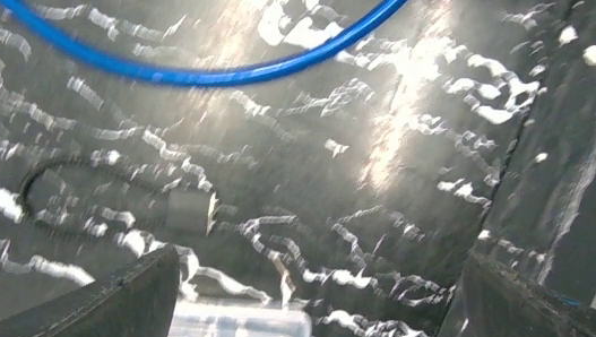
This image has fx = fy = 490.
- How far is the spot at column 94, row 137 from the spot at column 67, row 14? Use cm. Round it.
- Approx. 9 centimetres
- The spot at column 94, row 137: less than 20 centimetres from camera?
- Nope
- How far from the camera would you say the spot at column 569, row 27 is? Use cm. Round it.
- Approx. 38 centimetres
